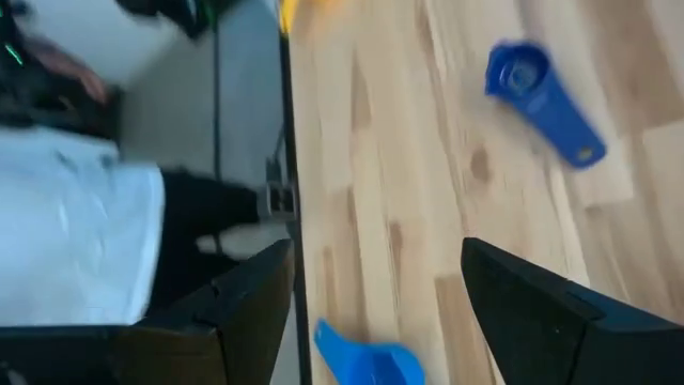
camera to point <565, 121> longer than camera to point <421, 314>? Answer: no
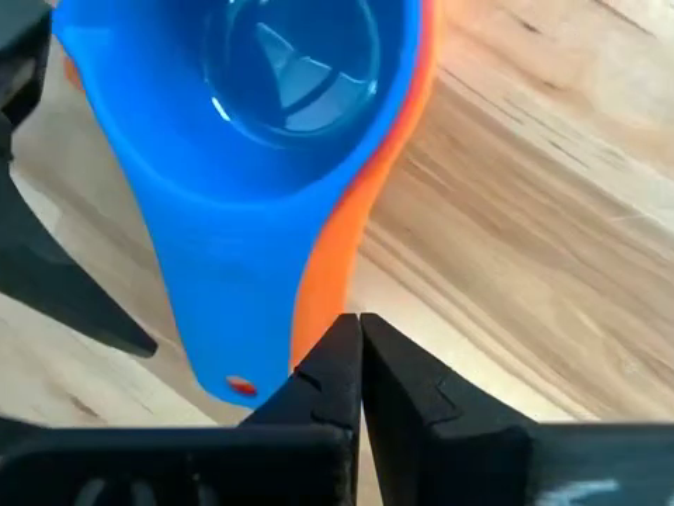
camera to point <544, 217> longer than camera to point <367, 481>? Answer: no
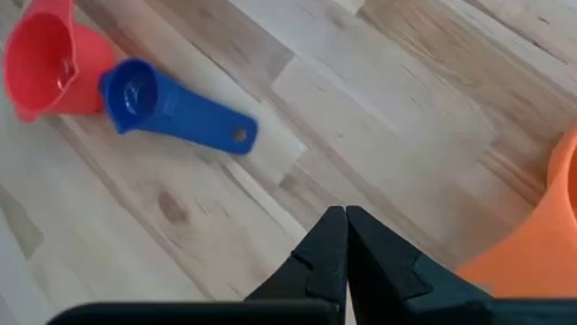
camera to point <336, 234> longer than camera to point <557, 318>? Answer: yes
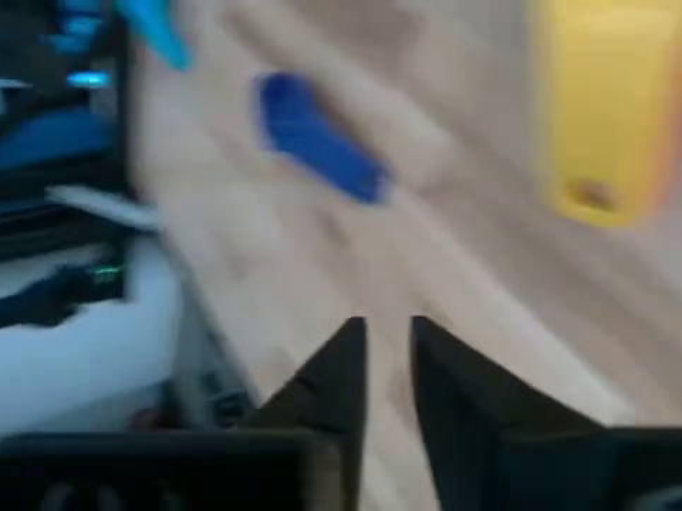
camera to point <98, 362> longer than camera to point <659, 386>? Answer: yes
